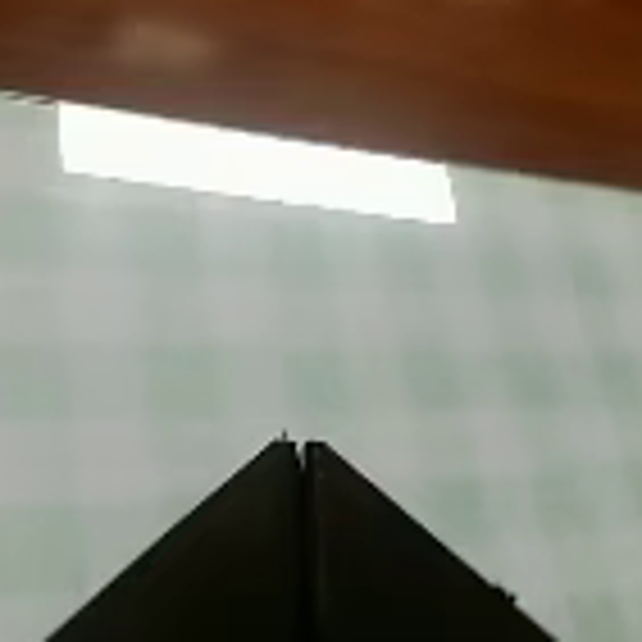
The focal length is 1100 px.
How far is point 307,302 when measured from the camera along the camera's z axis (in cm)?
58.3

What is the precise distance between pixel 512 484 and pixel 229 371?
0.574 ft

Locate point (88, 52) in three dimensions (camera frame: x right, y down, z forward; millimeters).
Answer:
(-122, -142, 576)

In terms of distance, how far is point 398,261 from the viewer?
0.629 m

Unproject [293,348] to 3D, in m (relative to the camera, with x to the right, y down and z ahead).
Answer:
(-0.014, 0.014, 0.566)

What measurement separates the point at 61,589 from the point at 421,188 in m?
0.329

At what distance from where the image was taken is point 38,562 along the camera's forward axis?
457 mm

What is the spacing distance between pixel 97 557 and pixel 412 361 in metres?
0.212

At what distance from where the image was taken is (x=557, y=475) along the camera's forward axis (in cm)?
62.3

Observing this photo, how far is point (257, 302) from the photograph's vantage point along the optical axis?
1.857 feet

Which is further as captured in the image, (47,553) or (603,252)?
(603,252)

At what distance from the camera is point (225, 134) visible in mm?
603

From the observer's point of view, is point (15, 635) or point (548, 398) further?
point (548, 398)

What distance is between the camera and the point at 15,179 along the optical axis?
0.523 metres

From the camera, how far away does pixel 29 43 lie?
559 mm

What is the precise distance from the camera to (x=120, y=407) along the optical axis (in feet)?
1.650

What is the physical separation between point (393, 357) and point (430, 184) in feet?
0.425

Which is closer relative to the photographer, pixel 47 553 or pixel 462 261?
pixel 47 553

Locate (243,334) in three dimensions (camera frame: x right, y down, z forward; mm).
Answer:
(-39, 7, 554)

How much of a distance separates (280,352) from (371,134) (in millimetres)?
172

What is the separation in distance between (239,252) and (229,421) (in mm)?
95
